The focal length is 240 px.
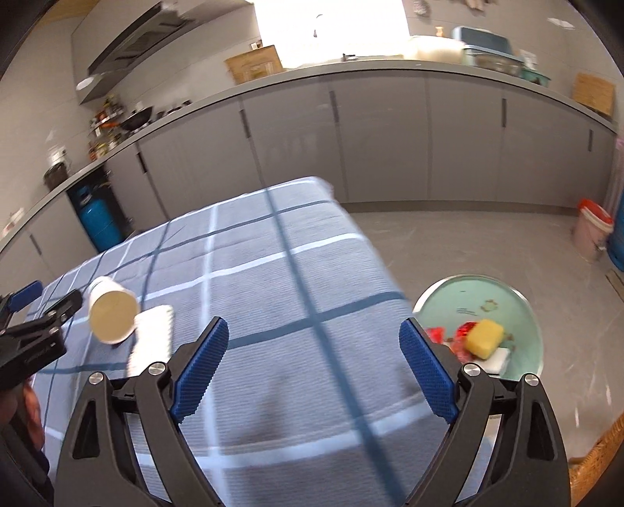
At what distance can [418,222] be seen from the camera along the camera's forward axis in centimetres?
111.2

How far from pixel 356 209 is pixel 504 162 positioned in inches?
33.99

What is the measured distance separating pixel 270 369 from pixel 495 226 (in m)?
1.298

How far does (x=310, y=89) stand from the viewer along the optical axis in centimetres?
86.8

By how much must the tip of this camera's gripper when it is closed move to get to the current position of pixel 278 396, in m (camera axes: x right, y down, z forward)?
(-0.026, 0.065, 0.023)

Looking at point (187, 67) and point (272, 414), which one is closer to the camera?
point (272, 414)

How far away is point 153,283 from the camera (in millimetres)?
284

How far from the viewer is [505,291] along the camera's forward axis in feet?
0.945

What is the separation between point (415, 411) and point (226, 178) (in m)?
1.341

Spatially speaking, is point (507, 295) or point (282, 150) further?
point (282, 150)

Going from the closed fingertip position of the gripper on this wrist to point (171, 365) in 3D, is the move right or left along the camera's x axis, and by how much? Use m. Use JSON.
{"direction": "left", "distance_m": 0.051}

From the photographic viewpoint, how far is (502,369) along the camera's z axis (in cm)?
25.8

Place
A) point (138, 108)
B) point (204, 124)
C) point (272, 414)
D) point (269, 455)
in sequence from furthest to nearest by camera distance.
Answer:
point (138, 108) → point (204, 124) → point (272, 414) → point (269, 455)

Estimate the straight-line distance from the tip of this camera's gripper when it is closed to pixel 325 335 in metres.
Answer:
0.065

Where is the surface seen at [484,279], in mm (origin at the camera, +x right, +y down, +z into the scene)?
(271, 35, 308)

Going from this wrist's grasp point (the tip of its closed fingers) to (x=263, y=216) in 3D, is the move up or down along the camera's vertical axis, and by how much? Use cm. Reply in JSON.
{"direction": "up", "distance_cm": 9.9}

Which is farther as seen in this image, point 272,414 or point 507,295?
point 507,295

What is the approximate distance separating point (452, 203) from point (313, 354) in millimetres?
1231

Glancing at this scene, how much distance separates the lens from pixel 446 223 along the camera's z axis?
106.8 centimetres

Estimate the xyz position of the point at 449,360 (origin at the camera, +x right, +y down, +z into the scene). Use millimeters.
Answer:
(50, 38, 72)

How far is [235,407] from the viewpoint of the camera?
14.8 cm

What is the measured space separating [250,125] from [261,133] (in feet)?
0.246

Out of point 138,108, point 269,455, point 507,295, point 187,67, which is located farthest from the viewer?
point 138,108

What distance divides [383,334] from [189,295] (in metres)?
0.216

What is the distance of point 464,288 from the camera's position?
0.330 meters

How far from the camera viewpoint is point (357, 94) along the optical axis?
850 millimetres

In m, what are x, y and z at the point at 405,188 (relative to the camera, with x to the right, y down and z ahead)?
(0.461, -0.335, 1.104)
